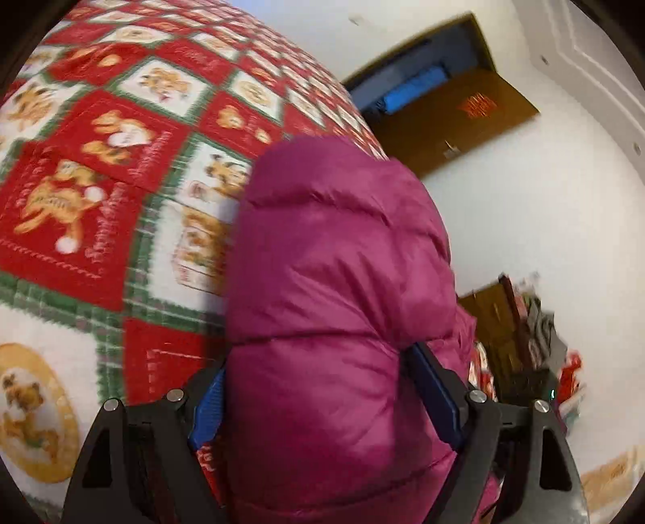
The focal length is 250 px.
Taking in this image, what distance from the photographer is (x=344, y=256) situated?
0.315 ft

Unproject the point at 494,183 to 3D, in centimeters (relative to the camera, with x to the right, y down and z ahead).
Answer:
(141.4, -78.9, 161.7)

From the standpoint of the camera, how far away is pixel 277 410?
0.078 m

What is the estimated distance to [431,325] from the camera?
0.351 ft

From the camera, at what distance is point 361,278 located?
95 millimetres

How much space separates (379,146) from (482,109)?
6.462ft

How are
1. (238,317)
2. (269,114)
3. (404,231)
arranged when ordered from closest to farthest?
(238,317) < (404,231) < (269,114)

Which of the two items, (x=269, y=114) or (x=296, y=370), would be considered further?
(x=269, y=114)

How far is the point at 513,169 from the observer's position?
1495mm

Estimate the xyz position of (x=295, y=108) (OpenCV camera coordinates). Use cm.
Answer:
(-4.7, -26.1, 31.7)

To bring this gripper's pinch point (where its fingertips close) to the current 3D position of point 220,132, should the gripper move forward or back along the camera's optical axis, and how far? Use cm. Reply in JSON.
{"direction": "forward", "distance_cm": 4.0}

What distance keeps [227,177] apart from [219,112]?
3.49 inches

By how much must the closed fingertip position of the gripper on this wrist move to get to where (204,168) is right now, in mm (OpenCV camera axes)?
(-84, -111, 15)

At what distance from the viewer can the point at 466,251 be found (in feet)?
5.674

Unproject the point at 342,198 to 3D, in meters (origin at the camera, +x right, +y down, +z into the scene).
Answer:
(0.008, -0.037, 0.110)

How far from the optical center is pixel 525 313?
99.4 cm

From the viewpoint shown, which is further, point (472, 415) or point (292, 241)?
point (292, 241)

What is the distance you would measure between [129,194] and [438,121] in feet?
8.671

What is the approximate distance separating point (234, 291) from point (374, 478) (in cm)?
9.6

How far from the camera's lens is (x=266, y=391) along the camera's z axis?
0.264 feet

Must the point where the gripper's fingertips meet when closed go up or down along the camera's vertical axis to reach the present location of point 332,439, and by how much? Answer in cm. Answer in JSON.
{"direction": "down", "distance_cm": 2.0}

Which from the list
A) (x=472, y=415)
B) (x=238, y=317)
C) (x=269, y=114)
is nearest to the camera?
(x=472, y=415)

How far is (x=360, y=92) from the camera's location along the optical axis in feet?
10.356

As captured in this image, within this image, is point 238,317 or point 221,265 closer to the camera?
point 238,317

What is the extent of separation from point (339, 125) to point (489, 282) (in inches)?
64.82

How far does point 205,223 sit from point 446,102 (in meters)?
2.769

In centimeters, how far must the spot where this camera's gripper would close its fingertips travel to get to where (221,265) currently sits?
7.2
